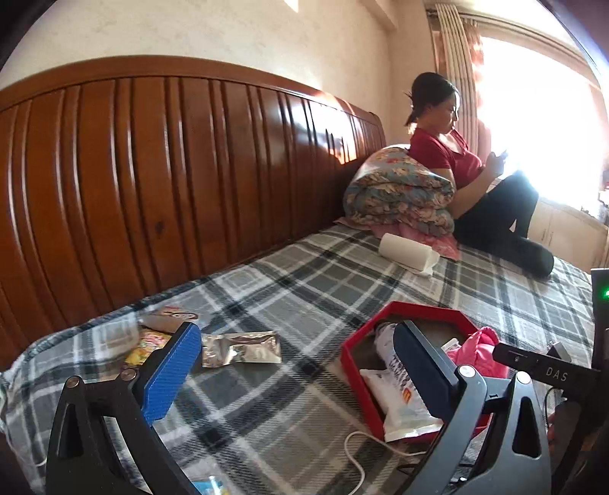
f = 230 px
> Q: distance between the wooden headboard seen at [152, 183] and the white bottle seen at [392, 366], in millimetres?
That's roughly 533 mm.
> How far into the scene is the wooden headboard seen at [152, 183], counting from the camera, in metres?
It's about 0.391 m away.
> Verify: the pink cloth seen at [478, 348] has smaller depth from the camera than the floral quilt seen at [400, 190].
Yes
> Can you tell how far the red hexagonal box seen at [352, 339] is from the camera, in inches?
About 14.2 in.
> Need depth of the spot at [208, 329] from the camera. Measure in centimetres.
40.1 cm from the camera.
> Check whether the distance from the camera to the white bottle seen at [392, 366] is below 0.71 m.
Yes
